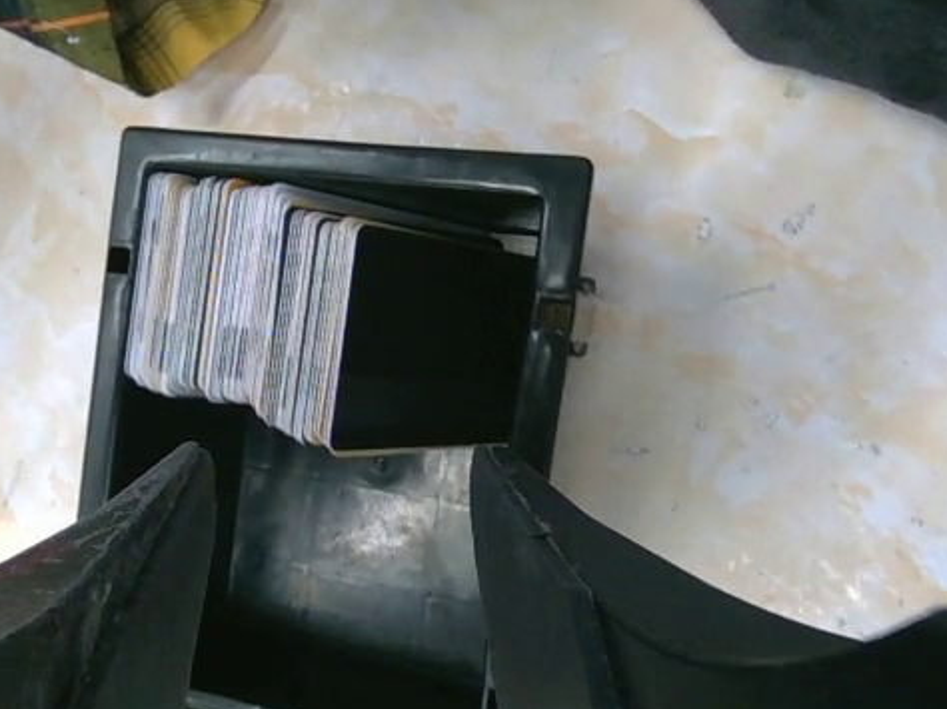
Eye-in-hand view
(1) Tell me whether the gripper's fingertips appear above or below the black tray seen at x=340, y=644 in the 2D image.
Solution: The gripper's fingertips appear above the black tray seen at x=340, y=644 in the 2D image.
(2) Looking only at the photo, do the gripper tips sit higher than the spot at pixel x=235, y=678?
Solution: Yes.
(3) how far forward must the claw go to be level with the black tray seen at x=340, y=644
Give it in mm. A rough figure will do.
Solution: 28 mm in the pointing direction.
